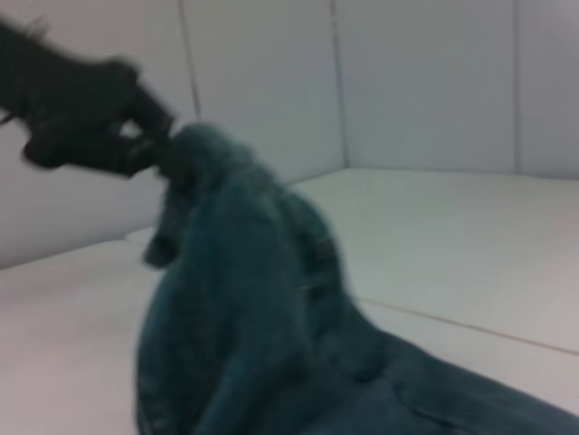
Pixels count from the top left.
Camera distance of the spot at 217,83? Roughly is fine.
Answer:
0.91 meters
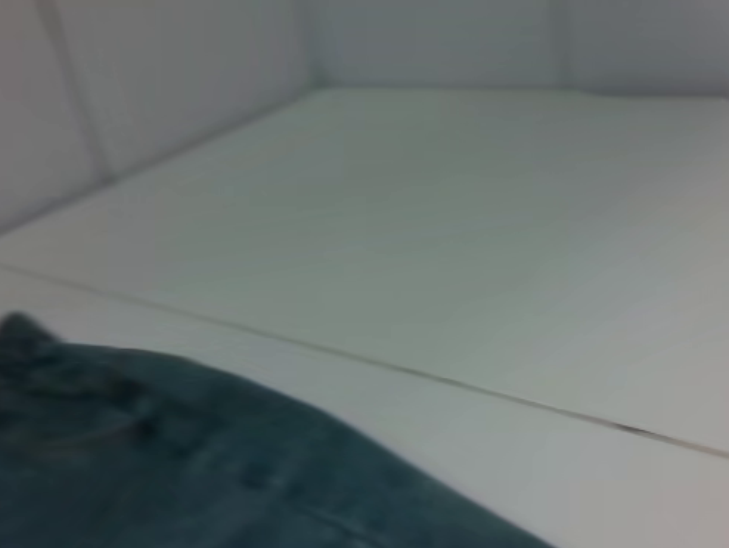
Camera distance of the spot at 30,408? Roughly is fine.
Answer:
0.58 meters
